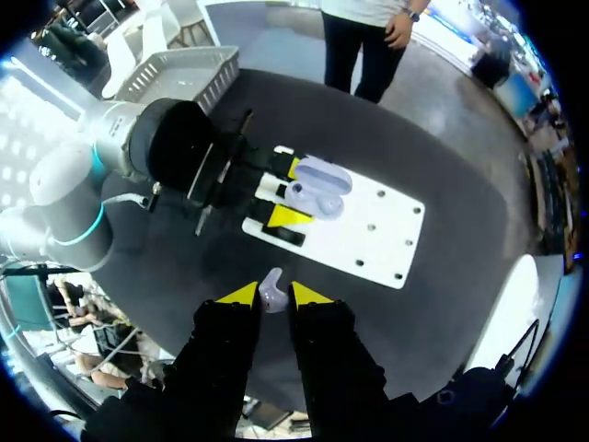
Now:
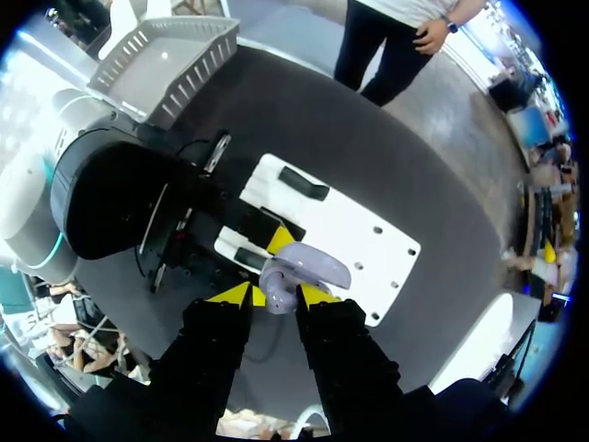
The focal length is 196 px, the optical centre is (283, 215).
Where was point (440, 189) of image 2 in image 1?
[430, 155]
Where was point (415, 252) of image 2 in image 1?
[420, 210]
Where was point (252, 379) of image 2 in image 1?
[286, 367]
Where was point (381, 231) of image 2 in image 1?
[384, 194]
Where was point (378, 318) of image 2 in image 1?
[402, 277]
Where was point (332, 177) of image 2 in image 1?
[336, 157]
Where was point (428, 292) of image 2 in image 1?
[444, 250]
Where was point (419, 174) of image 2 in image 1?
[408, 145]
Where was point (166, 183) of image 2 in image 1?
[211, 144]
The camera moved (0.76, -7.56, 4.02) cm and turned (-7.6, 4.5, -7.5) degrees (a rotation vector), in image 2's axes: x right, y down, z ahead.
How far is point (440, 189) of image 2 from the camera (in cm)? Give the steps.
Match in image 1: (430, 155)
Lens distortion: too large to triangulate
Depth by eye ~ 26.7 cm
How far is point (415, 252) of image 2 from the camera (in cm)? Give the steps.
Match in image 1: (420, 210)
Lens distortion: too large to triangulate
Depth by eye ~ 26.1 cm
